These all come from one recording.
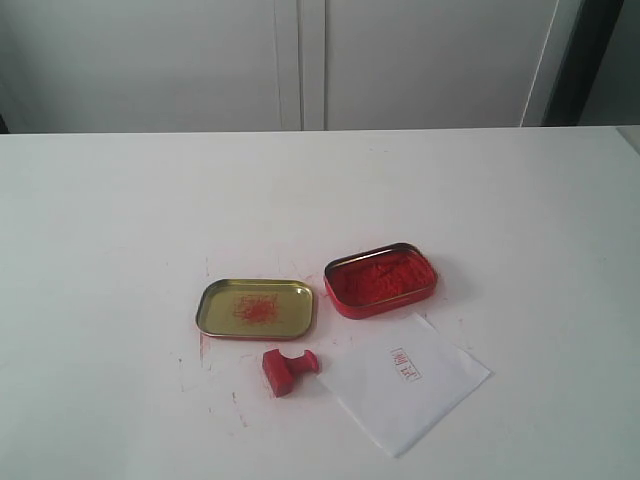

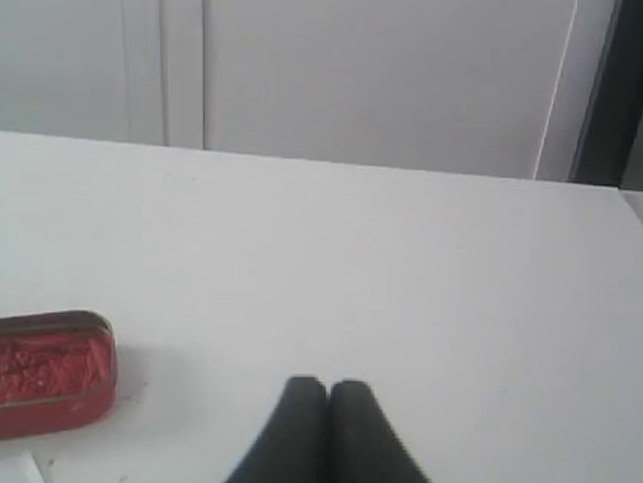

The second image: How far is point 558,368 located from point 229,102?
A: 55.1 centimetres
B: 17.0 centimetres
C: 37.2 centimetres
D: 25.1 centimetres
A: 55.1 centimetres
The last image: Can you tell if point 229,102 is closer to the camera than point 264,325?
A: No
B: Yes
A: No
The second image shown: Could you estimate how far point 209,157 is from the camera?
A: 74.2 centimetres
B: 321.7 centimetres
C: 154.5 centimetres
A: 74.2 centimetres
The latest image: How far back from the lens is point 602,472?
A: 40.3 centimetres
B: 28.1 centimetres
A: 40.3 centimetres
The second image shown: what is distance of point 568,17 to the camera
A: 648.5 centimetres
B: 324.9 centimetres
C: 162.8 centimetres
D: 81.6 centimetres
D: 81.6 centimetres
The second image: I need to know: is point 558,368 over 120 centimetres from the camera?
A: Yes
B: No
B: No
